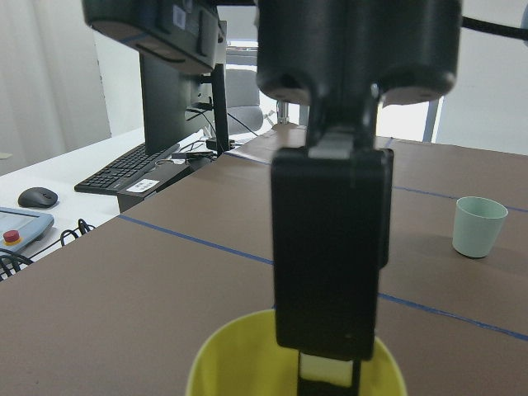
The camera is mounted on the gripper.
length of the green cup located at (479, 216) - 10.6 centimetres.
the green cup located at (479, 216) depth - 66.1 centimetres.
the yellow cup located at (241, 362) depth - 16.1 centimetres.
